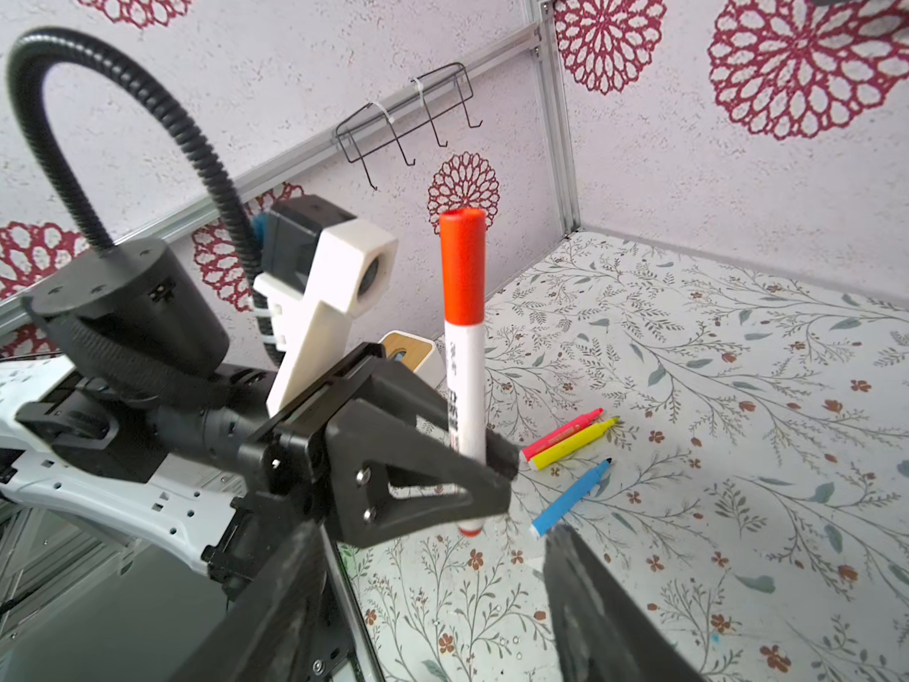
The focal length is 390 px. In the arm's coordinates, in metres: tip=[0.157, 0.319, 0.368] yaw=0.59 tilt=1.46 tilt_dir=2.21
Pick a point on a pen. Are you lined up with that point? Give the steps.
Pen: pixel (466, 378)
Where the gripper would land, going straight down: below the image
Error right in the image ≈ 0.010 m
Error up in the image ≈ 0.064 m
Image right, in the arm's axes = (cos(yaw), sin(yaw)) = (cos(0.59), sin(0.59)) = (0.831, 0.556)
Image up, in the arm's axes = (-sin(yaw), cos(yaw)) = (-0.556, 0.831)
Move = error right * image right + error up * image up = 0.010 * (0.831, 0.556) + 0.064 * (-0.556, 0.831) = (-0.027, 0.059) m
Target = tip + move = (0.157, 0.319) + (-0.027, 0.059) = (0.130, 0.378) m
Length of the move = sqrt((-0.027)^2 + 0.059^2) = 0.065 m
Lined up (within 0.02 m)? 0.065 >= 0.02, so no
